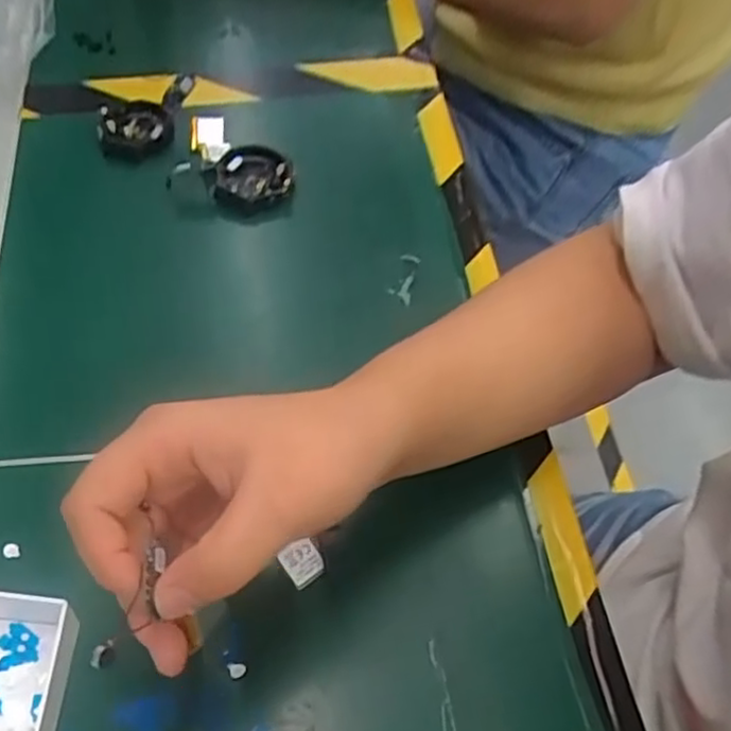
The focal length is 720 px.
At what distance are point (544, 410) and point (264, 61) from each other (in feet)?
1.406

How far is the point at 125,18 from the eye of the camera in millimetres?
621

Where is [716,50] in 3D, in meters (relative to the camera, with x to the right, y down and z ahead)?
(0.297, -0.259, 0.758)

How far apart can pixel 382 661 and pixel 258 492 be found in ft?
0.571

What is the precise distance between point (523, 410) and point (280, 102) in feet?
1.043

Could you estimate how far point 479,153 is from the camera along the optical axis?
81.5cm

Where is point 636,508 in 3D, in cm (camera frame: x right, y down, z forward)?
(18.5, 10.5, 52.2)

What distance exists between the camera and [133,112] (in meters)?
0.531

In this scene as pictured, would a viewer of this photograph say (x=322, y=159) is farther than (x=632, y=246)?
Yes

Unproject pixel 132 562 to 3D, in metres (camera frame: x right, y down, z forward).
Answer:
(-0.076, 0.064, 0.216)

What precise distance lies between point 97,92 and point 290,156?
0.168 m

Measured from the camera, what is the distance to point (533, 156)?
81.0 cm

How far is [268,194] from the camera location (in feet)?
1.585

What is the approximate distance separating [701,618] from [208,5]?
0.579 meters

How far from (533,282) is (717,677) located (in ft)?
0.647

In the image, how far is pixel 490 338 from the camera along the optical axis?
1.108 ft

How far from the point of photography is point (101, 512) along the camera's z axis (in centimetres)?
21.4

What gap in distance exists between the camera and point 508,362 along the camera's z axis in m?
0.344

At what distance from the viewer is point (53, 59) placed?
0.555 m
